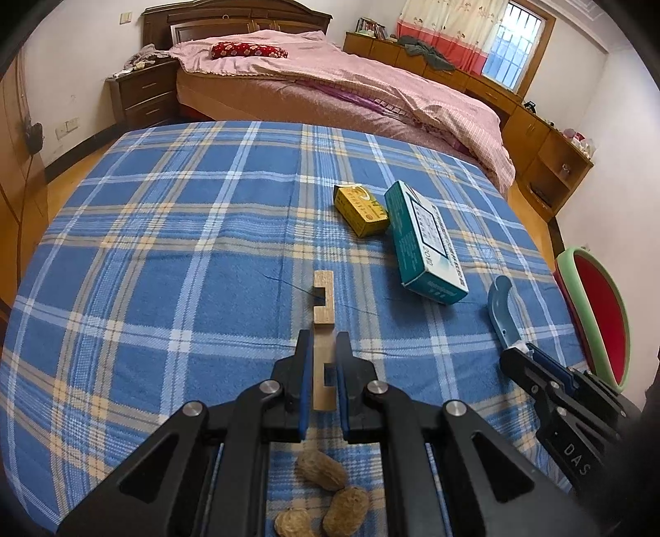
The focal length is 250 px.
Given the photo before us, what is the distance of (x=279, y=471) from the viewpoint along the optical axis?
89 mm

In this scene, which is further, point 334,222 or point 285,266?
point 334,222

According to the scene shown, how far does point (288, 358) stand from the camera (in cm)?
9.7

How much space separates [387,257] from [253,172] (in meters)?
0.14

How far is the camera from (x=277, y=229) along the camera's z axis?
0.569ft

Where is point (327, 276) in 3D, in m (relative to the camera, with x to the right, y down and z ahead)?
(0.000, 0.002, 0.140)

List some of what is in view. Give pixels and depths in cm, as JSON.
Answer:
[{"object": "blue plaid cloth", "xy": [165, 248], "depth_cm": 14.6}, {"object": "notched wooden strip", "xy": [324, 310], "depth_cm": 12.8}, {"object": "yellow box", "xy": [361, 209], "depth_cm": 17.9}, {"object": "teal carton", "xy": [425, 243], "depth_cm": 14.5}]

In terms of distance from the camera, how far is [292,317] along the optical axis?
137 millimetres

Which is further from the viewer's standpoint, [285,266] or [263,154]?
[263,154]

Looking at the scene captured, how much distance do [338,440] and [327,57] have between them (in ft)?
6.34

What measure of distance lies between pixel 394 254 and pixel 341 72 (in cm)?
99.1

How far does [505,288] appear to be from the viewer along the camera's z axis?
16.5 centimetres

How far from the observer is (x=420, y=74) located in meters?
2.17

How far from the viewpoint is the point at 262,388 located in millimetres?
77

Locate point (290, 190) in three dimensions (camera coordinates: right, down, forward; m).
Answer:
(-0.030, -0.068, 0.202)

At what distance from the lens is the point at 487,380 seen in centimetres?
13.3

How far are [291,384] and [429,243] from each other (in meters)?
0.12

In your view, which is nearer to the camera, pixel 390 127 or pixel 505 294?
pixel 505 294
